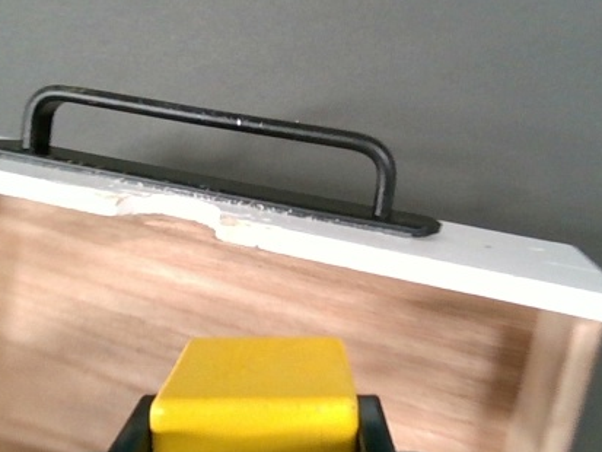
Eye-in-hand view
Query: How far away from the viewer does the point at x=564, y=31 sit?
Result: It's 32.6 centimetres away.
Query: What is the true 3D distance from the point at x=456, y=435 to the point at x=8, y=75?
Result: About 37.3 centimetres, straight-line.
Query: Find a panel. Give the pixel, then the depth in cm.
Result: x=515, y=269, 19.5 centimetres
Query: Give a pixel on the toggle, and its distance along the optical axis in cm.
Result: I can't answer that: there isn't a toggle in the photo.
